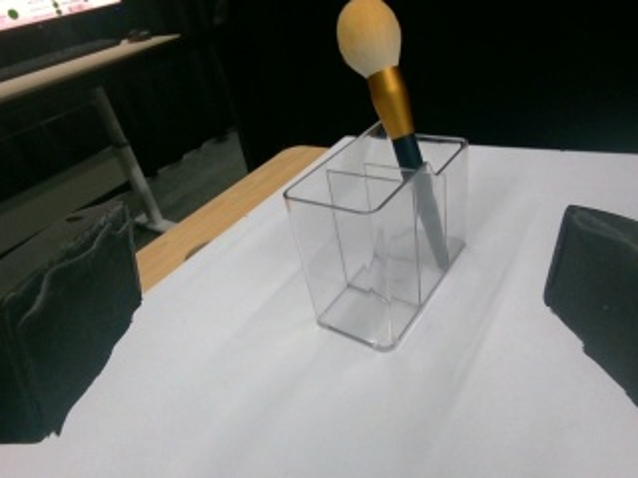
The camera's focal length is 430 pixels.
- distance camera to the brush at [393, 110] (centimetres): 30
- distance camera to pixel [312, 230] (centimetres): 24
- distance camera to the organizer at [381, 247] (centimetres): 22
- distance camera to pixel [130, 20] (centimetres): 203
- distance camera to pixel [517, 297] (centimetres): 29
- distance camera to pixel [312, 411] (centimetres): 24
